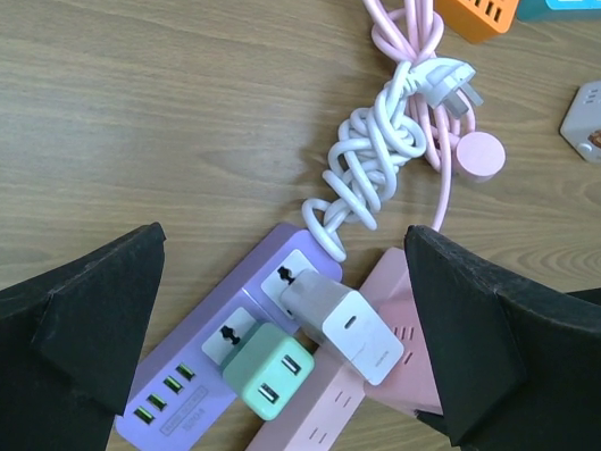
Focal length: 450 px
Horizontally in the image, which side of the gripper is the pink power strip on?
Right.

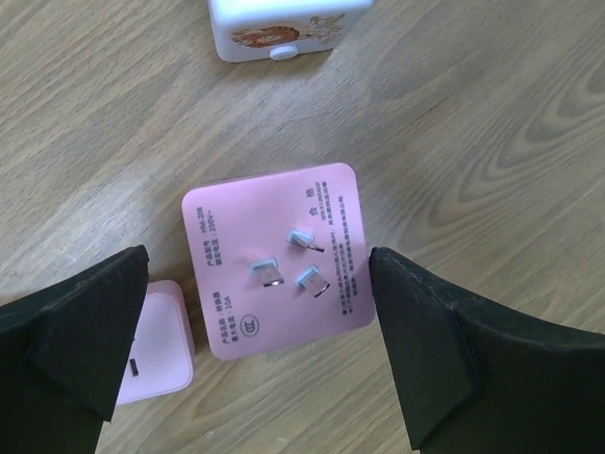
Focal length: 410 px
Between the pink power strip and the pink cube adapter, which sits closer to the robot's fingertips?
The pink power strip.

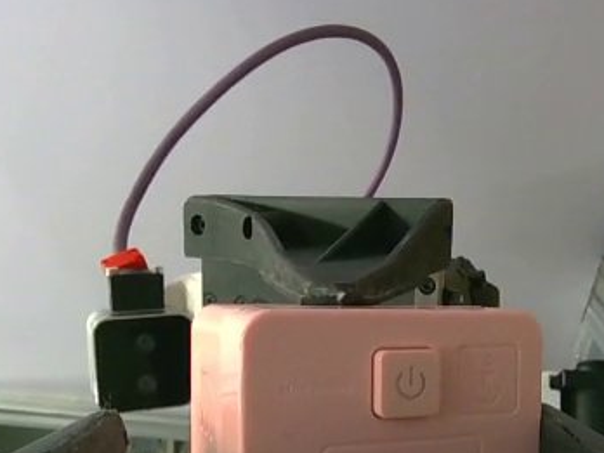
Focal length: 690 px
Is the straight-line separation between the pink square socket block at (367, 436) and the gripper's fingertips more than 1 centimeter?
Yes.

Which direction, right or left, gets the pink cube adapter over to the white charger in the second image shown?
Right.

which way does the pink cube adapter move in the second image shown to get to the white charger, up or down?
Up.

